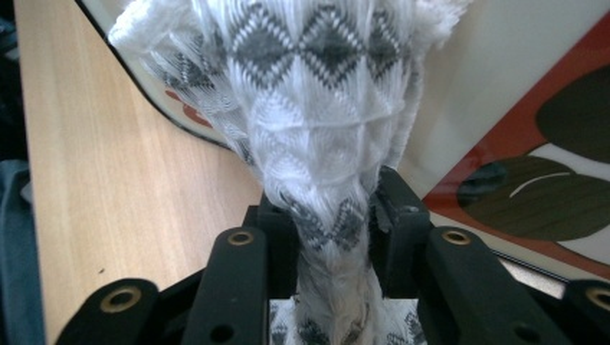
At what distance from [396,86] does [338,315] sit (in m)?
0.06

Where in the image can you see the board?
[518, 108]

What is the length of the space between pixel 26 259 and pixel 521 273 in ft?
0.86

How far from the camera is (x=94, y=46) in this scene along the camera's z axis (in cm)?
21.6

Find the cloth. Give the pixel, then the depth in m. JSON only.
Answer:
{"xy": [317, 92], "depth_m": 0.059}

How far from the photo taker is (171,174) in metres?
0.17

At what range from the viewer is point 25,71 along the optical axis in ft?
0.74

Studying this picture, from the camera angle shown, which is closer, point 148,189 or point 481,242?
point 481,242

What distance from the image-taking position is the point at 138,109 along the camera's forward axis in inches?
7.57

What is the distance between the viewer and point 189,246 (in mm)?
162

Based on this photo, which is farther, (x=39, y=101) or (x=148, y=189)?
(x=39, y=101)

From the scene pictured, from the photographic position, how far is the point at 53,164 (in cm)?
19.7

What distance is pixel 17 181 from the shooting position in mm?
220

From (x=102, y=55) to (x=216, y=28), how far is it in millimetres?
201

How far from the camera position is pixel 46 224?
186 mm

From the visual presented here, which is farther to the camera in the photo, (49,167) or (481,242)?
(49,167)

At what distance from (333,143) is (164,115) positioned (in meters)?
0.15

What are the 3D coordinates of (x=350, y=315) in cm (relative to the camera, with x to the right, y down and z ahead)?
(1.2, 3.8, 8.3)

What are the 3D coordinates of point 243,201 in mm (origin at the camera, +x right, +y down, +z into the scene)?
(-31, 15, 161)
